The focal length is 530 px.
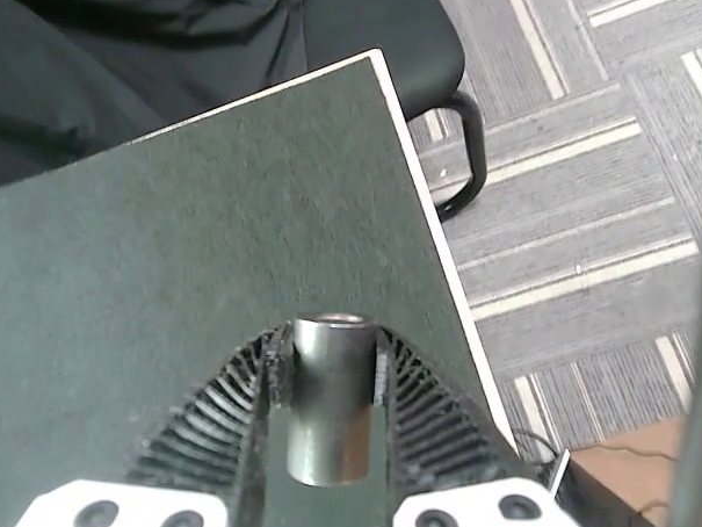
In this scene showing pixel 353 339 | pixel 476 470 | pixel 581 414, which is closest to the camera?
pixel 476 470

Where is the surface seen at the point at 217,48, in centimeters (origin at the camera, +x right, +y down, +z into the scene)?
(-15.8, -25.5, 62.0)

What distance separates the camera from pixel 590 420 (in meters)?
0.819

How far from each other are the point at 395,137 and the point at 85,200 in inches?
6.83

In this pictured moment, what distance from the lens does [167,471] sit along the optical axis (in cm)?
8.6

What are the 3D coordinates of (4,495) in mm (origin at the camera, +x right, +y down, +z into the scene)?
(-187, 125, 280)

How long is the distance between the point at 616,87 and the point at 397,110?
784mm

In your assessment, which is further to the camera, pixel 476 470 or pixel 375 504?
pixel 375 504

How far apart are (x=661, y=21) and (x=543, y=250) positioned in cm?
44.0

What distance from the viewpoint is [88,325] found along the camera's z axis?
0.930 ft

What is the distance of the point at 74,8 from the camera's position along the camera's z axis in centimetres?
56.5

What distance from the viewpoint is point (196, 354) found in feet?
0.886

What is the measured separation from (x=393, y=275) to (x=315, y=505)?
114 millimetres

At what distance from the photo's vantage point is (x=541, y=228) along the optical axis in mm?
883

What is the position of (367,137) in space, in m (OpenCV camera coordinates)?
(0.008, -0.064, 0.269)

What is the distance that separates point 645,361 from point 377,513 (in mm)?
722

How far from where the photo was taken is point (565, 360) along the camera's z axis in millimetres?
841

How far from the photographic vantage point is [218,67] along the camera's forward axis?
61.4 cm

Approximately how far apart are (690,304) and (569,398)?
0.764 ft

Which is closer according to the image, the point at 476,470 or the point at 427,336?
the point at 476,470

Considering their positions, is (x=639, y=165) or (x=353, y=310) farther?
(x=639, y=165)

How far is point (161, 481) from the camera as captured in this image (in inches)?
3.31

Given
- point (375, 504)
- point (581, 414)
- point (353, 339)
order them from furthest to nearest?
point (581, 414) → point (375, 504) → point (353, 339)
